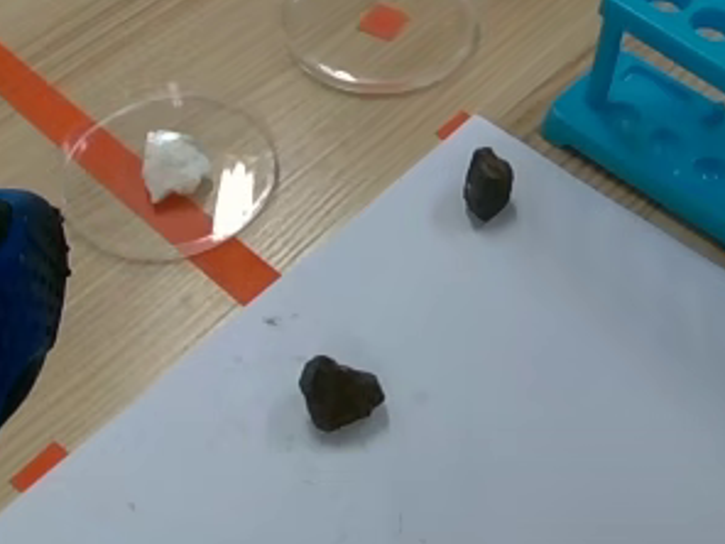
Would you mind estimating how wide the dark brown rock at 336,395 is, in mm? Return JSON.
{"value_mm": 25}

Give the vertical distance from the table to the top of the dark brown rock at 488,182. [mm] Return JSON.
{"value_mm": 22}

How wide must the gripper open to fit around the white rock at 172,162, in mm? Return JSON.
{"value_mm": 26}

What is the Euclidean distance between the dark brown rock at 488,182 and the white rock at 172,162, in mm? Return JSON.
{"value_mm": 130}

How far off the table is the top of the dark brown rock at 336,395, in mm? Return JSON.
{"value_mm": 22}

